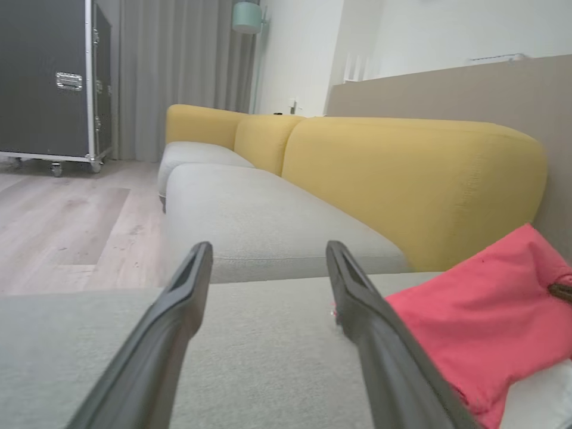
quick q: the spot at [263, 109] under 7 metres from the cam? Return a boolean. True
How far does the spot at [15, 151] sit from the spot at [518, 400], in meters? Approx. 2.75 metres
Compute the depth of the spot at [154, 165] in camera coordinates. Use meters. Approx. 3.01 metres
